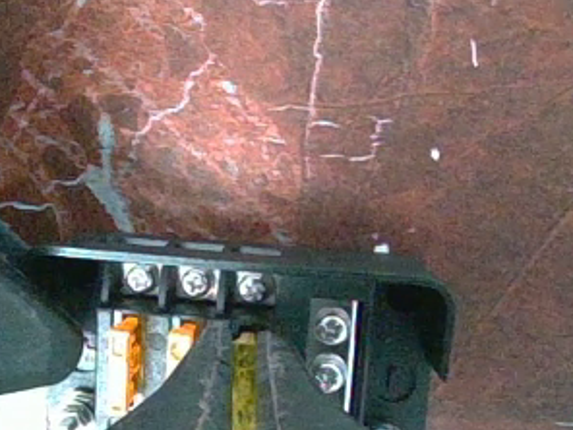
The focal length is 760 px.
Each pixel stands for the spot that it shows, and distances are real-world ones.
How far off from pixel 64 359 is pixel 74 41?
0.074 meters

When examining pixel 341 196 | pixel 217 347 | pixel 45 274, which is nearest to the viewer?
pixel 217 347

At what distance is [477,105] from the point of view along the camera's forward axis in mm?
172

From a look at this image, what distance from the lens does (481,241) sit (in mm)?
175

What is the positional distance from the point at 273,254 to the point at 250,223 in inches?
0.83

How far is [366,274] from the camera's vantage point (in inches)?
5.75

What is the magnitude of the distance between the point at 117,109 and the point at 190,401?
0.095 m

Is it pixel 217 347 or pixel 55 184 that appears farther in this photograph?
pixel 55 184

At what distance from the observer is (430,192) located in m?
0.175

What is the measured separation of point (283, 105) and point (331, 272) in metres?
0.047

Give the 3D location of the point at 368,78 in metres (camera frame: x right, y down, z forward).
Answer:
(0.018, -0.030, 0.173)

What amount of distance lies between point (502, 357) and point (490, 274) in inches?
0.78

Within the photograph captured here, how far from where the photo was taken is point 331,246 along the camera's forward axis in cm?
17.7

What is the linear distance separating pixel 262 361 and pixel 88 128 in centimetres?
7.7

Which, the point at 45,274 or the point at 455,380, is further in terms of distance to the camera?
the point at 455,380

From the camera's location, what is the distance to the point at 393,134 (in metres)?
0.174

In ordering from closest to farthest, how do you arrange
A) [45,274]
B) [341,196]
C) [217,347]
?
[217,347] → [45,274] → [341,196]

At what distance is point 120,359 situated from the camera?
15.5 centimetres

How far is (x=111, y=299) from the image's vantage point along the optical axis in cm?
16.0

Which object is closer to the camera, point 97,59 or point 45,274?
point 45,274

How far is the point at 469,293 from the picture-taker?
0.176 metres

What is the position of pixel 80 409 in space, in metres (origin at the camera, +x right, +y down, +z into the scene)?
(-0.046, 0.043, 0.164)

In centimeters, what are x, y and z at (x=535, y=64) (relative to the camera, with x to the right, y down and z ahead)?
(5.4, -3.3, 17.1)
